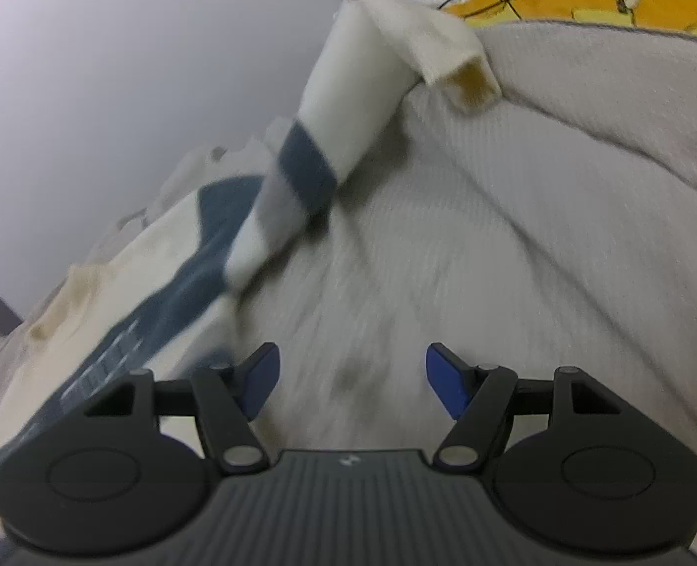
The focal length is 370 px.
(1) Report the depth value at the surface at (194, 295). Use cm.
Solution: approximately 24.9 centimeters
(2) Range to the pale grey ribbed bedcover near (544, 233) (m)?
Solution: approximately 0.164 meters
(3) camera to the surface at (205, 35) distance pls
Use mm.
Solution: approximately 727 millimeters
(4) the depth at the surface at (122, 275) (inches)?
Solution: approximately 14.0 inches
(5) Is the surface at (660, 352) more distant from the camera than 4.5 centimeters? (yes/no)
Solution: yes
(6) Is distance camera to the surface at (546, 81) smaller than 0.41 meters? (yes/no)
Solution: yes
